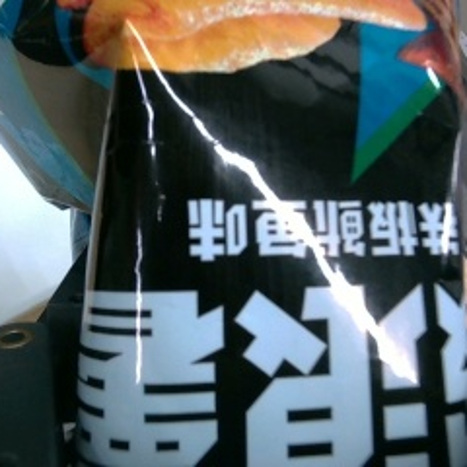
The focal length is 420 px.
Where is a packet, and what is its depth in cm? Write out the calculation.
Position in the image: (275, 331)
Edges: (92, 237), (455, 227)
Size in the image = sqrt((455 - 92)**2 + (237 - 227)**2) = 363 px
True size ~ 5.3 cm
Distance from the camera = focal length * true size / size in the image = 420 * 5.3 / 363 = 6.1 cm
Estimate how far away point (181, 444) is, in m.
0.057
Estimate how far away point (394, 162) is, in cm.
6.1
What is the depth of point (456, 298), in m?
0.062
